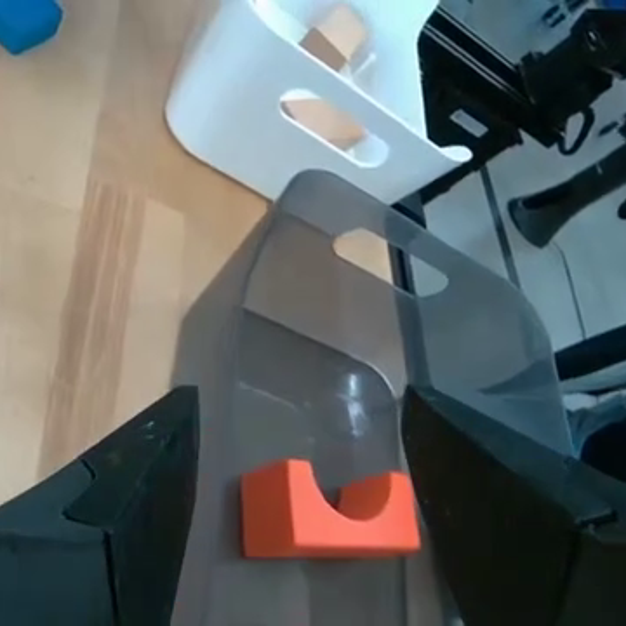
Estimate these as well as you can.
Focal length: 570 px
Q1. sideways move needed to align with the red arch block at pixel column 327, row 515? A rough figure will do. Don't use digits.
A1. Seventeen millimetres to the right

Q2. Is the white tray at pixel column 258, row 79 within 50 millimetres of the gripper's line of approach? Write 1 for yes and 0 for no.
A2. 0

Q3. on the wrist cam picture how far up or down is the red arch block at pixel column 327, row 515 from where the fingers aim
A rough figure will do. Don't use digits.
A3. Seventy-one millimetres down

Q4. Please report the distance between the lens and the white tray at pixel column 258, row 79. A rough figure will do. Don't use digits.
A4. Two hundred thirty-three millimetres

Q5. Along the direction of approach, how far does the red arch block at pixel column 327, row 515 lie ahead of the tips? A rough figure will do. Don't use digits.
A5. Fifty-eight millimetres

